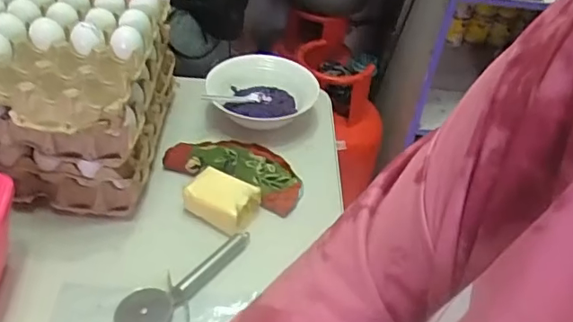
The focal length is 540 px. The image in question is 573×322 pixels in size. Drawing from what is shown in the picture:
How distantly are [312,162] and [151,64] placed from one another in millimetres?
263

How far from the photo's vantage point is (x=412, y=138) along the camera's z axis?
1.403 meters

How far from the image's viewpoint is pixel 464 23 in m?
1.743

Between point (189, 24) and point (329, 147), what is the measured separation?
415 mm

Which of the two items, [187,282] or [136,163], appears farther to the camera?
[136,163]

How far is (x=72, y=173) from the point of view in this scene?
24.69 inches

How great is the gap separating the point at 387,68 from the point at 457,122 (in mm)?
1597

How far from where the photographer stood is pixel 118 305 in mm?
591

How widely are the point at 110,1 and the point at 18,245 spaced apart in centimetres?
32.8

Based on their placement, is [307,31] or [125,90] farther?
[307,31]

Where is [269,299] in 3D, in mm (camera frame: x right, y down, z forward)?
(-11, 94, 365)

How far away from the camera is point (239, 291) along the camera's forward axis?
0.618 m

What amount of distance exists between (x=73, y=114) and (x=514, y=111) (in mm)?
459

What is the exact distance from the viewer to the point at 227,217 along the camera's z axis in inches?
26.17

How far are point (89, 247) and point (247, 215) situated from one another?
0.646ft

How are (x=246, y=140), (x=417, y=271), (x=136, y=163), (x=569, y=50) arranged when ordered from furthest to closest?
(x=246, y=140) → (x=136, y=163) → (x=417, y=271) → (x=569, y=50)

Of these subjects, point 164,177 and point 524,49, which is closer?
point 524,49

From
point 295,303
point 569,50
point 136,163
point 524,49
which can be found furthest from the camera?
point 136,163

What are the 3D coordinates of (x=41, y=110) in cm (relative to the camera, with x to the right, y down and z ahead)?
(-25.7, -5.3, 56.5)

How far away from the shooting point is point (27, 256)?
62.5cm

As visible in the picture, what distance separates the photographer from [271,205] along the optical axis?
712 millimetres

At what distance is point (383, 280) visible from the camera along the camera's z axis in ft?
0.998

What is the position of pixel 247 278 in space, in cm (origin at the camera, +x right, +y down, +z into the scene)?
(-4.6, 13.7, 62.8)
